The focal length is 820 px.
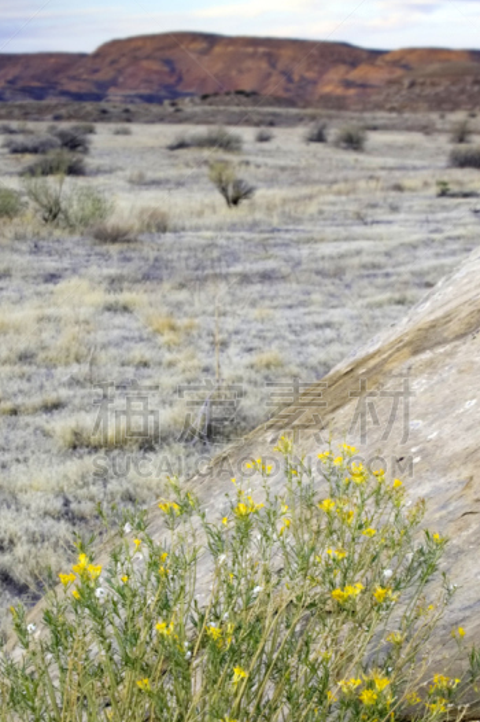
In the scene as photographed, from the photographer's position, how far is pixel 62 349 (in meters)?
8.70

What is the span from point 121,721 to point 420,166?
90.8ft

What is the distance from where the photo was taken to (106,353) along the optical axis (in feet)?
28.4

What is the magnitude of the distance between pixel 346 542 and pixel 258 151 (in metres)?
29.9

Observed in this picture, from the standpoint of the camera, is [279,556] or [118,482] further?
[118,482]

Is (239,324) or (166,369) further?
(239,324)

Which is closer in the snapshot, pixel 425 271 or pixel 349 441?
pixel 349 441

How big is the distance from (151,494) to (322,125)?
34924 millimetres

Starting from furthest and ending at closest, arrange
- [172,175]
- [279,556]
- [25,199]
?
[172,175] → [25,199] → [279,556]

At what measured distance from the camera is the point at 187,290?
37.4ft

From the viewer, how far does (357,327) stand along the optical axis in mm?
9827

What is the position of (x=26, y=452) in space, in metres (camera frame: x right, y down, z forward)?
(-1.68, 0.72, 6.42)

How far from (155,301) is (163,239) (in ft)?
13.6

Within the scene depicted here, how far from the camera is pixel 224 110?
52.9 meters

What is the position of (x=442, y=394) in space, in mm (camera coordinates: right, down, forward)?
(913, 153, 3683)

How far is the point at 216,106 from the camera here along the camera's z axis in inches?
2296

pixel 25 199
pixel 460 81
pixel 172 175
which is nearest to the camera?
pixel 25 199

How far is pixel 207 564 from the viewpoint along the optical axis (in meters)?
3.36

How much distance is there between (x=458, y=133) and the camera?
1490 inches

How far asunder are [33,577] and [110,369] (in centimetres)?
376

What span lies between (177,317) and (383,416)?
21.4 feet

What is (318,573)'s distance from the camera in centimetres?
228

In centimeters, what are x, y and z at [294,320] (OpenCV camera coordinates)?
(67, -49, 1019)
